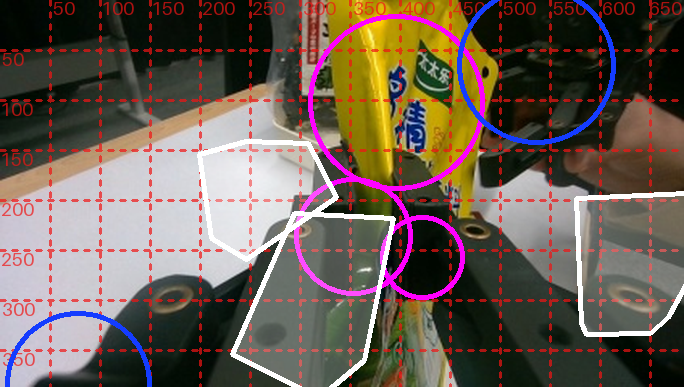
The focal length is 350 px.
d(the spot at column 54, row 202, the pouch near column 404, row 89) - 39.2 centimetres
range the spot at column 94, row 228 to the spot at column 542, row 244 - 46.4 centimetres
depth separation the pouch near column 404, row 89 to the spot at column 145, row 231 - 21.8 centimetres
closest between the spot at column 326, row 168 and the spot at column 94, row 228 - The spot at column 326, row 168
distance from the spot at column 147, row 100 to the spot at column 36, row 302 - 200.8 centimetres
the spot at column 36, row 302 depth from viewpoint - 26.7 centimetres
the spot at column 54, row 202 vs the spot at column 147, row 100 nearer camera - The spot at column 54, row 202
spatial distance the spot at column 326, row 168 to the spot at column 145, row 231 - 30.3 centimetres
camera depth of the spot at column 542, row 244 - 38.7 centimetres
